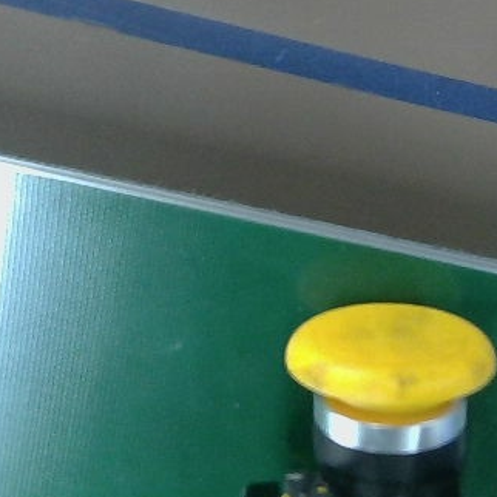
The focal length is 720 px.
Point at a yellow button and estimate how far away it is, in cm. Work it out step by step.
Location: (391, 361)
Edge pixels: (286, 362), (496, 362)
Span in pixels = 496 - 286 = 210 px
Physical span ~ 4.4 cm
Distance from the camera = focal length * physical span / span in pixels = 720 * 4.4 / 210 = 15.1 cm
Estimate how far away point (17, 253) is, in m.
0.152
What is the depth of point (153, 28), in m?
0.213
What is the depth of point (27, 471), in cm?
16.0
